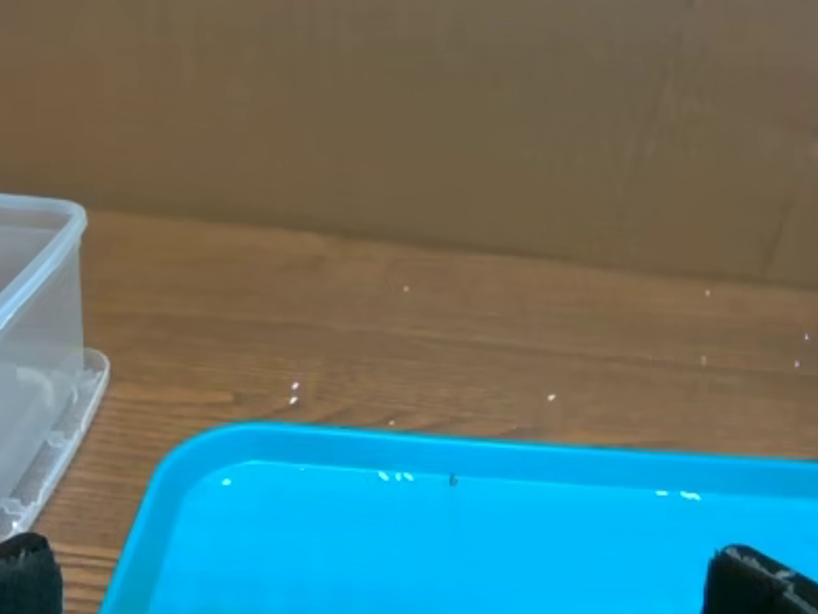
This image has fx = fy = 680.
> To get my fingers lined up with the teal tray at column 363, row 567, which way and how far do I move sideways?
left by 0.9cm
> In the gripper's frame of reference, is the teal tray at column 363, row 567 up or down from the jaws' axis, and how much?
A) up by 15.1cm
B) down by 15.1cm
B
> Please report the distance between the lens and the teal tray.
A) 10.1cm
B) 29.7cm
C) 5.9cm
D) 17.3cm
B
